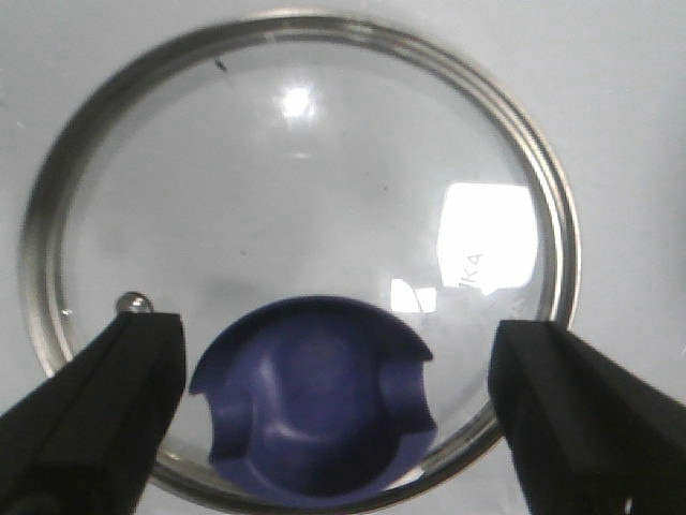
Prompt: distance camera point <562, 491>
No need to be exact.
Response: Approximately 0.08 m.

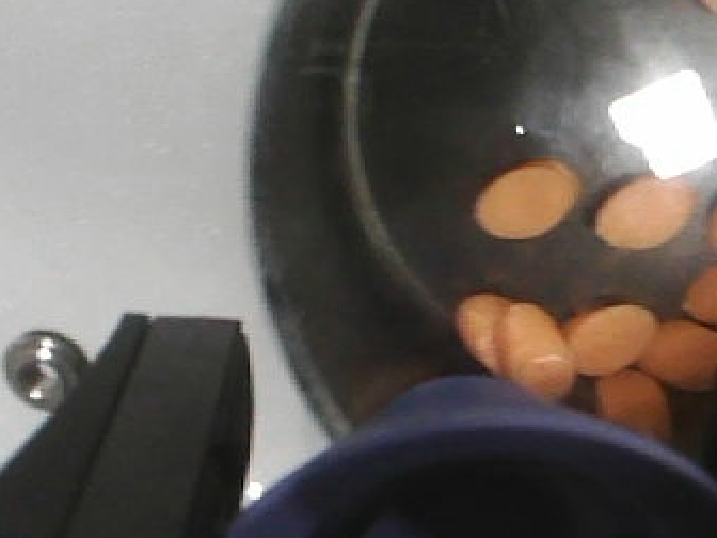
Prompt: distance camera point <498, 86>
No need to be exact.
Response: Approximately 0.24 m.

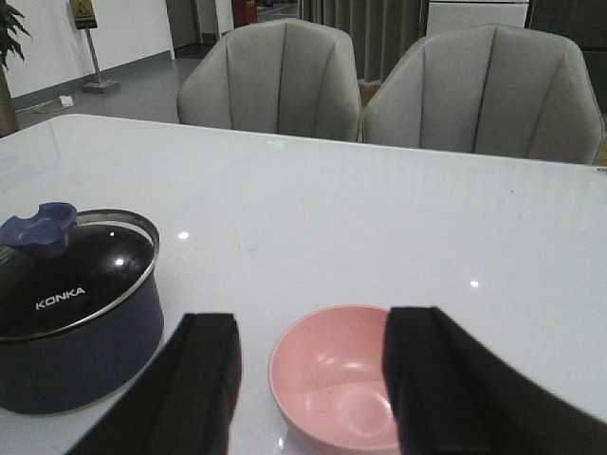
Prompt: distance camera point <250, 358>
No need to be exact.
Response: Approximately 0.43 m.

